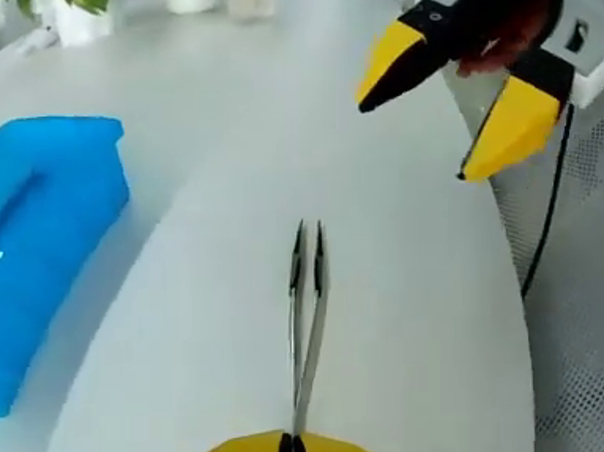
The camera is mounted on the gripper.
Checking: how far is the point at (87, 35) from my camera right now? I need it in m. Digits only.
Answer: 0.456
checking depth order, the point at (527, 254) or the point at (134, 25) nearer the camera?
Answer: point at (527, 254)
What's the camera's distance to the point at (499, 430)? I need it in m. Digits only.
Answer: 0.127
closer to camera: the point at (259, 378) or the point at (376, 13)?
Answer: point at (259, 378)
